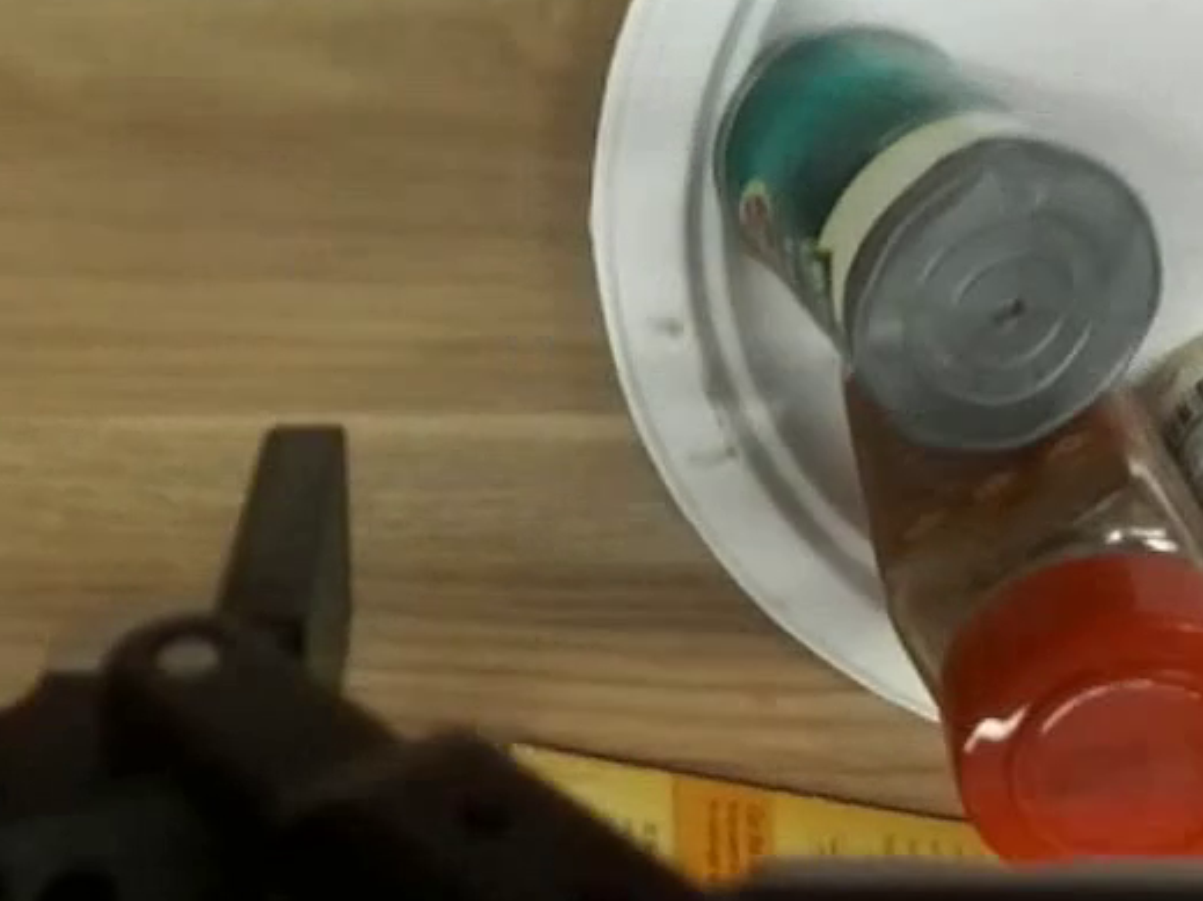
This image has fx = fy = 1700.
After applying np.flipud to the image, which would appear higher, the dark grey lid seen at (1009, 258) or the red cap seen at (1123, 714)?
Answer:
The red cap
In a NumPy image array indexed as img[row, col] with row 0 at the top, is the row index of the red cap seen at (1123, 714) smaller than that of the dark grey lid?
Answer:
No
